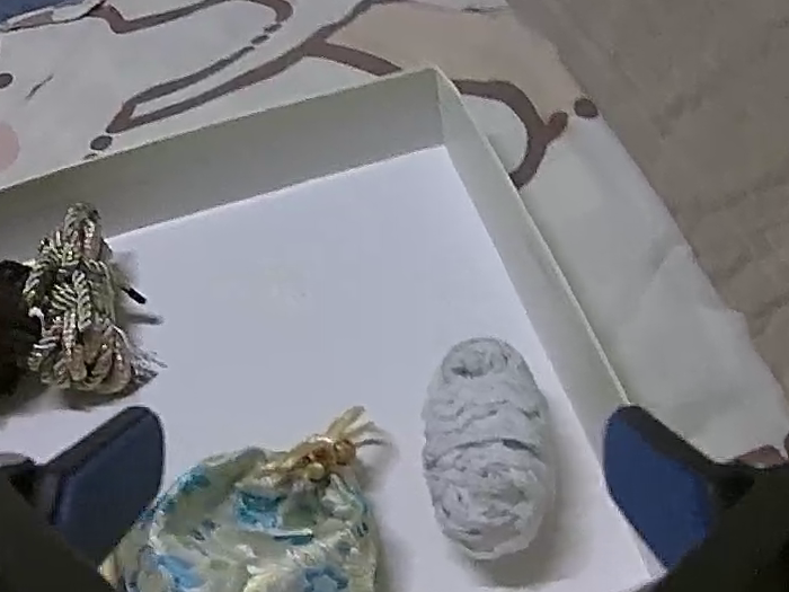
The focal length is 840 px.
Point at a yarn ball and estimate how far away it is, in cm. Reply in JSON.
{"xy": [488, 469], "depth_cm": 26.2}
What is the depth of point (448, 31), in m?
0.487
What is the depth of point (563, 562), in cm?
27.7
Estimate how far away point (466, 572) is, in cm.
28.0
